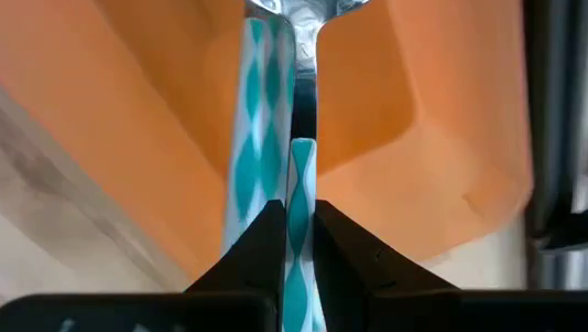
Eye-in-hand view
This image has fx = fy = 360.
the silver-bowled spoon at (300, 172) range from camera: 9.6 cm
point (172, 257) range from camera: 21.5 cm
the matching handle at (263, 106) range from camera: 12.1 cm
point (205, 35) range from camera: 15.0 cm
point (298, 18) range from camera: 9.1 cm
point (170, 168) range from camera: 18.1 cm
